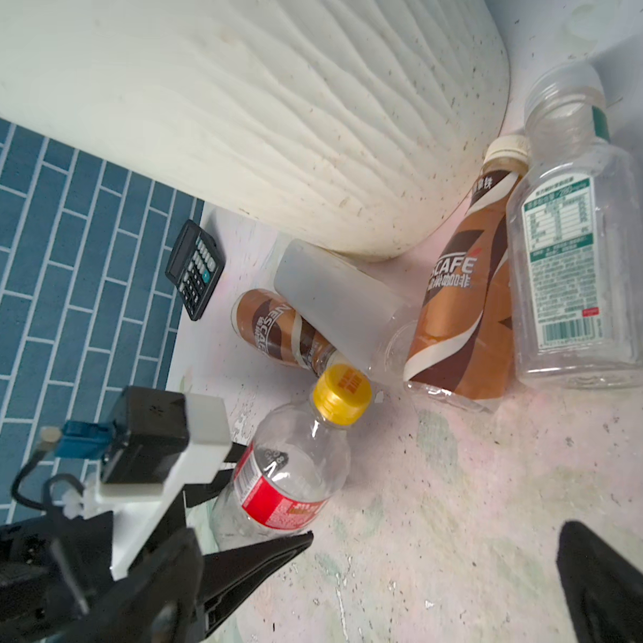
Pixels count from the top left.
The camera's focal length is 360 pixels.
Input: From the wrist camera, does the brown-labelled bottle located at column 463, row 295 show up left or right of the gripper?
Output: Easy: right.
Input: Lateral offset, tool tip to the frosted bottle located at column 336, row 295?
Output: About 1.0 inches left.
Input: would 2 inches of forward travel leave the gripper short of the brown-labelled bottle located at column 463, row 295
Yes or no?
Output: yes
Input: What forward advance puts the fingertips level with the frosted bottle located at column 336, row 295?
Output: Roughly 7.9 inches ahead of the tips.
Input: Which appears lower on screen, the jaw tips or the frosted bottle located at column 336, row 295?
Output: In the photo, the jaw tips appear lower than the frosted bottle located at column 336, row 295.
